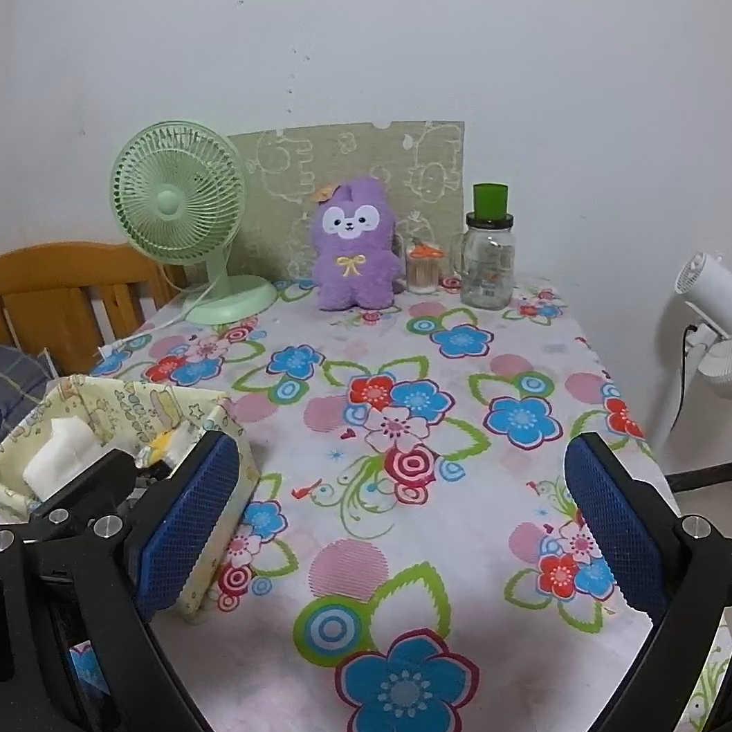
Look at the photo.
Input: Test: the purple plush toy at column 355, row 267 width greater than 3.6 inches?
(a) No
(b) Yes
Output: b
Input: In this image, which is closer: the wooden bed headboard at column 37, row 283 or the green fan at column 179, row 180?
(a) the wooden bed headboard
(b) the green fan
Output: b
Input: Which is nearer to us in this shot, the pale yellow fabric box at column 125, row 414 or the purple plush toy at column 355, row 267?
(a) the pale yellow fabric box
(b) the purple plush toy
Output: a
